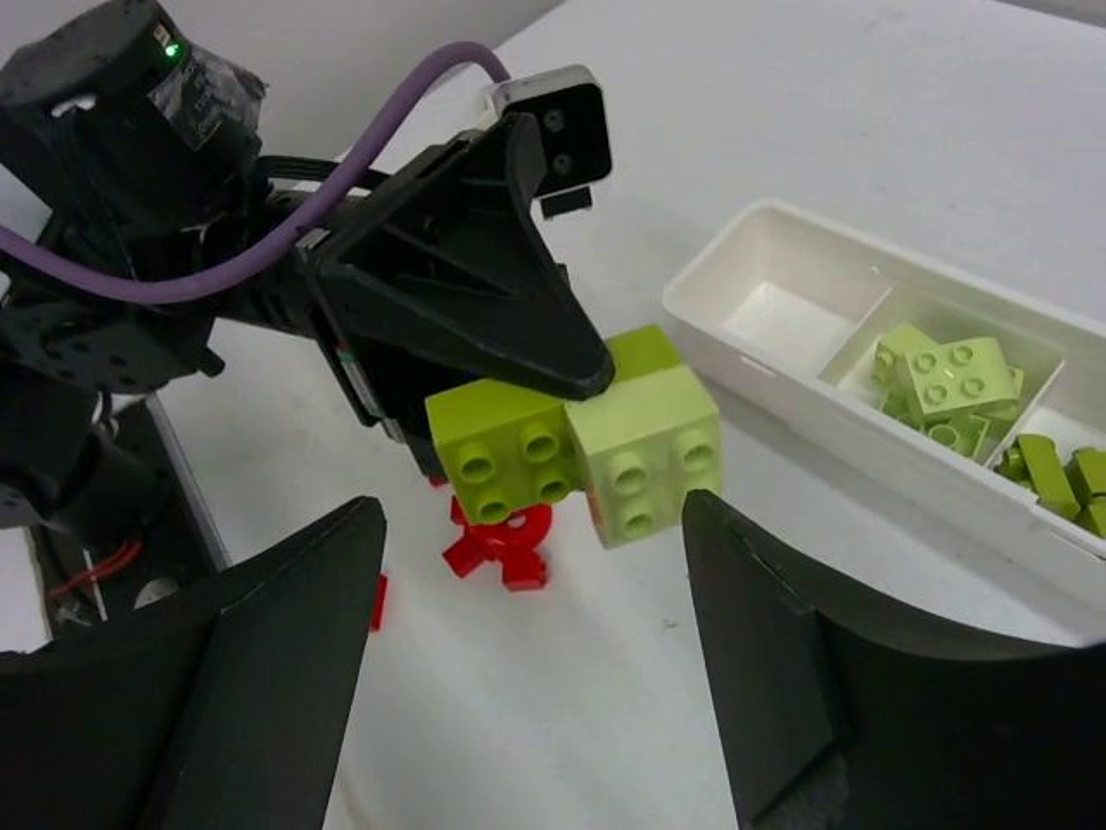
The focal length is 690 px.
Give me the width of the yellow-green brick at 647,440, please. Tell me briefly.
Close to 0.033 m.
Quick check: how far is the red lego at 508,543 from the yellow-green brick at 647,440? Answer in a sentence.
The distance is about 0.240 m.
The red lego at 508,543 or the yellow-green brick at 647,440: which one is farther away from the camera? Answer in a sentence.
The red lego, it's more distant.
